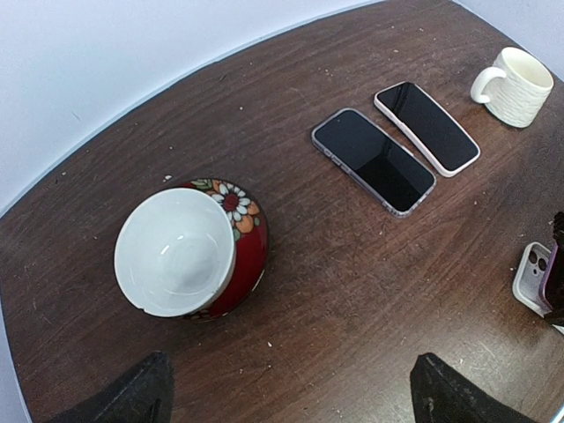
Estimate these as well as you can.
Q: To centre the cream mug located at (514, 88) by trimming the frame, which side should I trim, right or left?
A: left
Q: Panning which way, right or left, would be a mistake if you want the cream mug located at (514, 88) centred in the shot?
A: left
